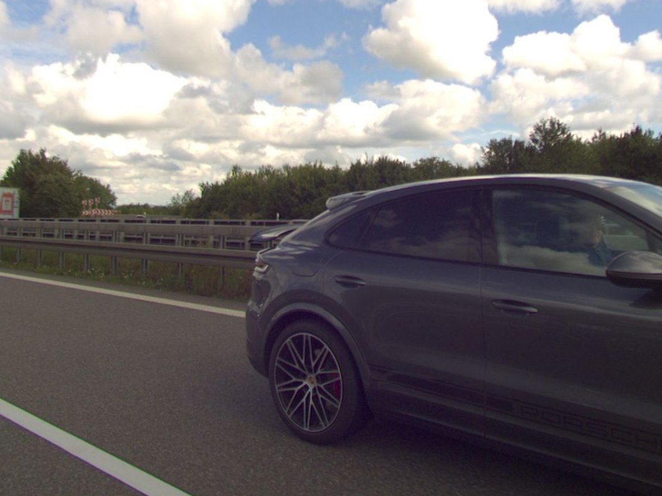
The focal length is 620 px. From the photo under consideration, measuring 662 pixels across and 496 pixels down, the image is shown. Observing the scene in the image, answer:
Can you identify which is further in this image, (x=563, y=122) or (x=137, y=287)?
(x=563, y=122)

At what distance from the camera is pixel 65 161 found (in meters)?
78.5

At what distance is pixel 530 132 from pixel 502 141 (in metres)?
2.77

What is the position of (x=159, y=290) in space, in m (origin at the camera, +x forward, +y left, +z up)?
(11.97, 3.26, -0.79)

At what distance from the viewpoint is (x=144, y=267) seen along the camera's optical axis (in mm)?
13548

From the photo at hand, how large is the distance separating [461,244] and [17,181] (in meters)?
84.2

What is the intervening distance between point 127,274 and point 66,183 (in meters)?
63.9

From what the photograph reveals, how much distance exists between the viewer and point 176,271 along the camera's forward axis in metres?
14.6

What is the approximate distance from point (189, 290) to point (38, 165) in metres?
71.0

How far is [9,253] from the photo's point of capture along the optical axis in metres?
19.1

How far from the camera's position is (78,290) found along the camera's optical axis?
11.8 meters

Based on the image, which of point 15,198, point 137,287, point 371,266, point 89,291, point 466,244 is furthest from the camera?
point 15,198

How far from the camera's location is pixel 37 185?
7074 centimetres

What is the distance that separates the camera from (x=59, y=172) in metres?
77.6

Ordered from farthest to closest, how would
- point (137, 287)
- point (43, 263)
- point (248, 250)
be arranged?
point (43, 263)
point (137, 287)
point (248, 250)

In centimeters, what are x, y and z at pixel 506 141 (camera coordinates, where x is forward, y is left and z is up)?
(5581, -1597, 943)

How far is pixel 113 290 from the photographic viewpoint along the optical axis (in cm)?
1165

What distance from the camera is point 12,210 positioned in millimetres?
74240

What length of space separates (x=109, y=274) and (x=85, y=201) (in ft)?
227

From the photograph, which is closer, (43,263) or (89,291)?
(89,291)

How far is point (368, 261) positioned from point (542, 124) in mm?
51813

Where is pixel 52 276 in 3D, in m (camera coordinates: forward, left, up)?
(14.78, 6.57, -0.64)

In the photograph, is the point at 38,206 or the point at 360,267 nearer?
the point at 360,267
